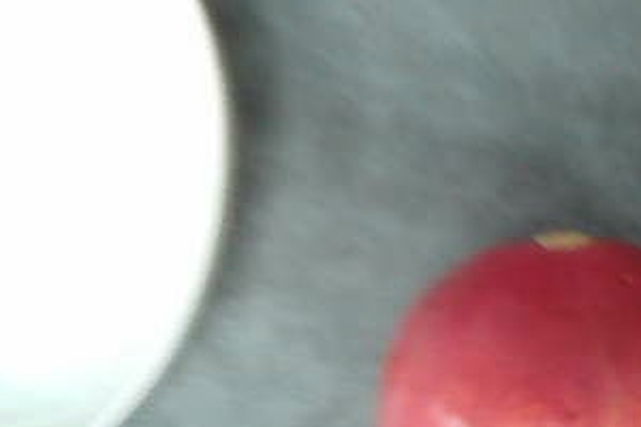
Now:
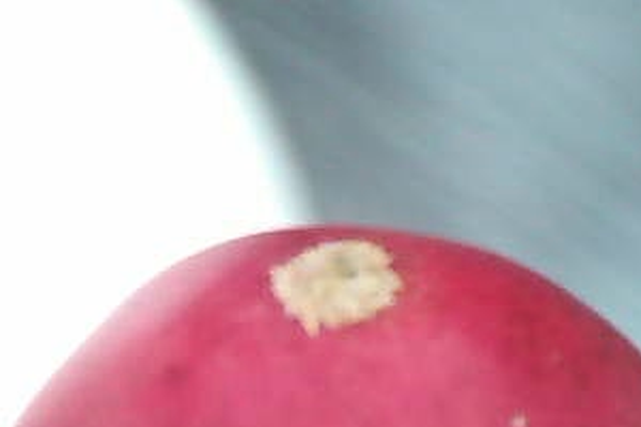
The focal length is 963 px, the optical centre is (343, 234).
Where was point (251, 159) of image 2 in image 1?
[200, 58]
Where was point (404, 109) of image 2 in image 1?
[301, 34]
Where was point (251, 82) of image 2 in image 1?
[213, 32]
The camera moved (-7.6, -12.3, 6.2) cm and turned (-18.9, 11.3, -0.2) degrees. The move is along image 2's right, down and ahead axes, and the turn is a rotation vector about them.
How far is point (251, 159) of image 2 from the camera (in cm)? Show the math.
In image 1: (200, 58)
Lens distortion: small
With the camera's turn undone = (200, 58) rotated by (18.9, -11.3, 0.2) degrees = (-37, -329)
Shift in y = -329 - 159 = -488 px
Pixels from centre = -329 - 234 = -563 px
Depth = (focal length * move down - pixels from centre * move ahead) / shift = (963 * (-12.3) - (-563) * 6.2) / (-488) = (-11844.9 - (-3490.6)) / (-488) = -8354.3 / (-488) = 17.1 cm
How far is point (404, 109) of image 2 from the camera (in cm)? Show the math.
In image 1: (301, 34)
Lens distortion: small
With the camera's turn undone = (301, 34) rotated by (18.9, -11.3, 0.2) degrees = (86, -351)
Shift in y = -351 - 109 = -460 px
Pixels from centre = -351 - 234 = -585 px
Depth = (focal length * move down - pixels from centre * move ahead) / shift = (963 * (-12.3) - (-585) * 6.2) / (-460) = (-11844.9 - (-3627)) / (-460) = -8217.9 / (-460) = 17.9 cm
